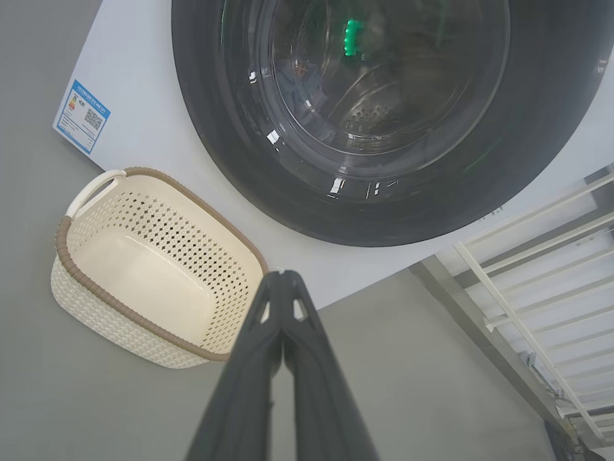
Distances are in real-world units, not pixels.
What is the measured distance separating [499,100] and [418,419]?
879mm

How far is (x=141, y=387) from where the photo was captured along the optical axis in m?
0.417

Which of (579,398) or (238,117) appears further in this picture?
(579,398)

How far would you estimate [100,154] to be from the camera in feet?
1.628

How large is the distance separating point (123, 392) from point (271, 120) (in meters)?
0.415

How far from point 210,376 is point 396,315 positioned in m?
0.809

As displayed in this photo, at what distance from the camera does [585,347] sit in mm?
1612

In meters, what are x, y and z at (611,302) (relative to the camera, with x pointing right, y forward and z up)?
(1.447, 1.495, -0.343)

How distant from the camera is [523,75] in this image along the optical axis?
0.335m

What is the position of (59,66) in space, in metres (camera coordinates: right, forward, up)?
(-0.489, 0.564, 0.323)

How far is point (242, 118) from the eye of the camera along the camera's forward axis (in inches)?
15.63

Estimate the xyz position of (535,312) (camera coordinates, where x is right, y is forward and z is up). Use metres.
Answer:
(1.165, 1.624, -0.416)

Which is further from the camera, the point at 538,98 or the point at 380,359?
the point at 380,359

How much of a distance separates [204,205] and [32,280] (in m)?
0.250

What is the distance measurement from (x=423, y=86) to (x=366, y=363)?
2.288ft

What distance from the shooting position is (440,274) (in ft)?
5.108

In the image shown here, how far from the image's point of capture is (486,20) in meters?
0.334

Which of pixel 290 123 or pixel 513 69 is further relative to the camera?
pixel 290 123

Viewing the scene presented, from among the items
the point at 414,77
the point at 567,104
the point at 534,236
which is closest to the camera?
the point at 567,104

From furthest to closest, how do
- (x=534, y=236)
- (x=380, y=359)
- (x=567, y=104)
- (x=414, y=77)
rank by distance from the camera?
1. (x=534, y=236)
2. (x=380, y=359)
3. (x=414, y=77)
4. (x=567, y=104)

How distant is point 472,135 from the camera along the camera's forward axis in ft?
1.253

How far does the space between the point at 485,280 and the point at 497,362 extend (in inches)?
17.70

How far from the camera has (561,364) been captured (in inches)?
66.69
